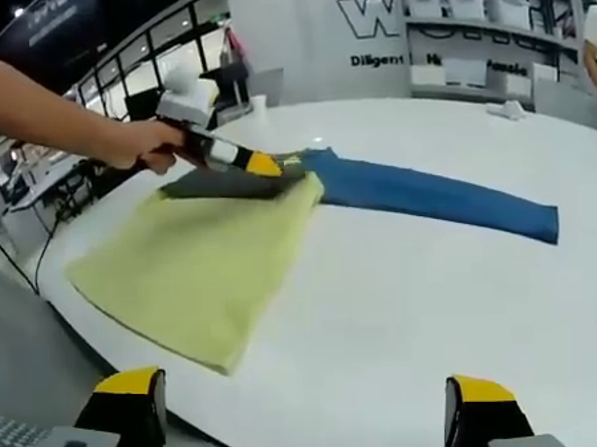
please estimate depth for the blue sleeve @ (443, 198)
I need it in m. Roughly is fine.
0.32 meters.
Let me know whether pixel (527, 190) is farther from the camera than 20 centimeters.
Yep.
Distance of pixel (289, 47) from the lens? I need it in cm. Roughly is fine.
About 232 centimeters from the camera.
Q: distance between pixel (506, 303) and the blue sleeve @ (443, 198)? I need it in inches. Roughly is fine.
Around 7 inches.
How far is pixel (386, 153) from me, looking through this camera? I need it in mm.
Roughly 479 millimeters from the viewpoint.
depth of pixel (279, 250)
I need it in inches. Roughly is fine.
Its depth is about 11 inches.
